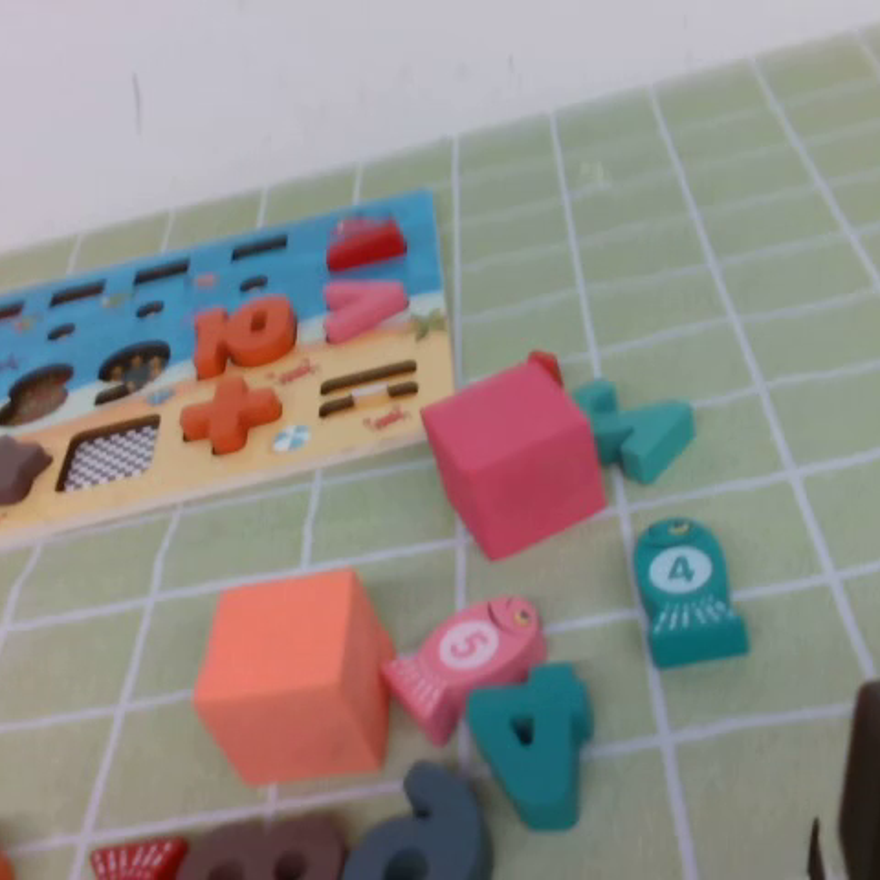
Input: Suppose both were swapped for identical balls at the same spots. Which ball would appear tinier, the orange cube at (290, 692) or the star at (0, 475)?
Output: the star
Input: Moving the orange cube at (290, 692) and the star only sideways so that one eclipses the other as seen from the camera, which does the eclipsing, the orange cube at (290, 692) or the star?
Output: the orange cube
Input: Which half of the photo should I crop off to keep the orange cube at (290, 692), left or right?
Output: right
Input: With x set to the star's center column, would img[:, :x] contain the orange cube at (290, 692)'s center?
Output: no
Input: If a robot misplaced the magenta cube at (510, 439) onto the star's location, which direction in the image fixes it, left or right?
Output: right
